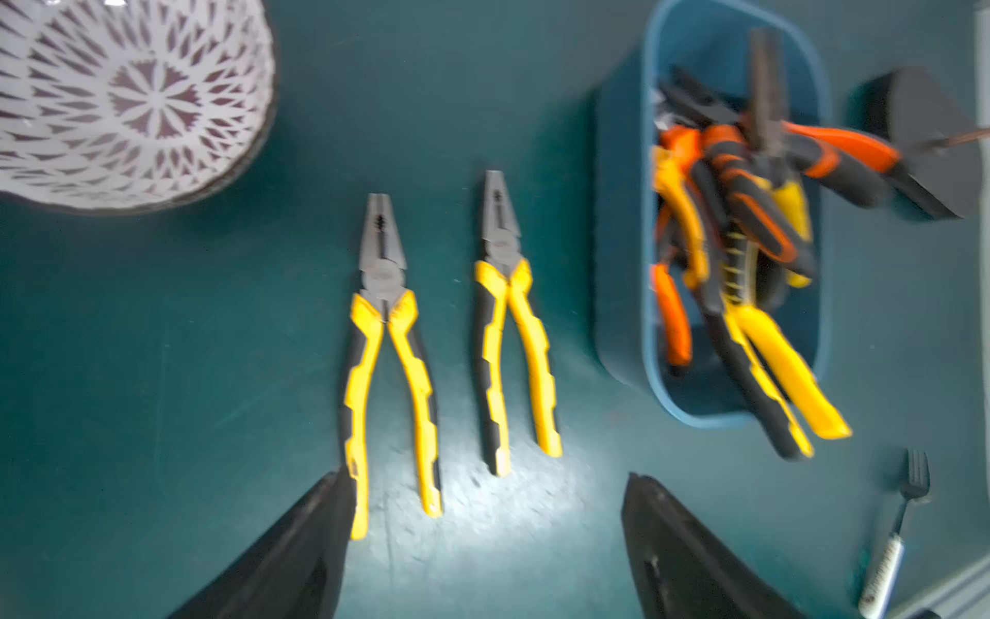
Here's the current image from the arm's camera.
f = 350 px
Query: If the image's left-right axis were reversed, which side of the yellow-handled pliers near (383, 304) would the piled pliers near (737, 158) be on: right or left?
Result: Left
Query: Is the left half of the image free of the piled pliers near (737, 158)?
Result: Yes
